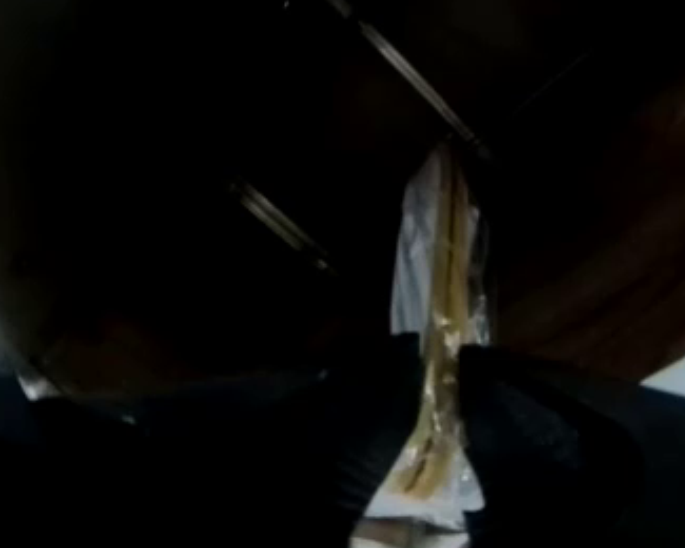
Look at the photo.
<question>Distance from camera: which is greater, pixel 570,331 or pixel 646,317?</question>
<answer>Pixel 570,331 is the more distant one.</answer>
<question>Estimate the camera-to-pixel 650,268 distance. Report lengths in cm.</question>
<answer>I'd say 9.8 cm.</answer>
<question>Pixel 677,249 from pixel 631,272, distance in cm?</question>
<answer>I get 2.4 cm.</answer>
